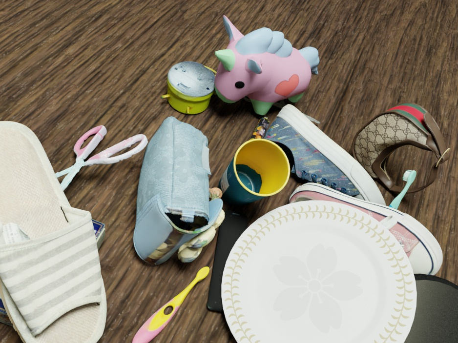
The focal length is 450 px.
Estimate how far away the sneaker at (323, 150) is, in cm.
72.7
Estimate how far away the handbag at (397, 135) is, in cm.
72.8
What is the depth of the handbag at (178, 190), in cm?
61.1
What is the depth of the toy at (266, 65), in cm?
74.4
